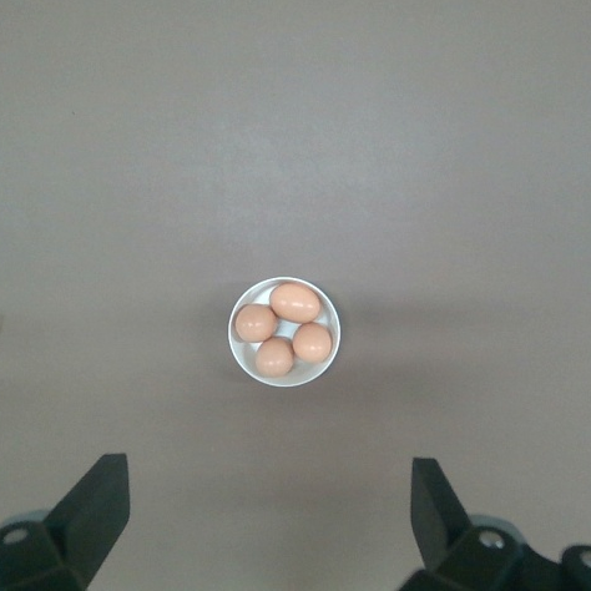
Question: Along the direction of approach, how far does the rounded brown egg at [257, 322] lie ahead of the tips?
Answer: About 13.8 inches.

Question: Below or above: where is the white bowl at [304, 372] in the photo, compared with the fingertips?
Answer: Above.

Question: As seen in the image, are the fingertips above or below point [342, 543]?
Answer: Above.

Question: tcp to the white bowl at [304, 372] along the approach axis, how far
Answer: About 14.1 inches.

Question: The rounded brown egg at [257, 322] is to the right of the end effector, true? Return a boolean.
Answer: False

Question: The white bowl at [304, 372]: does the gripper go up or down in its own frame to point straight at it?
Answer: Down.

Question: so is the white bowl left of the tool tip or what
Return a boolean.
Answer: False

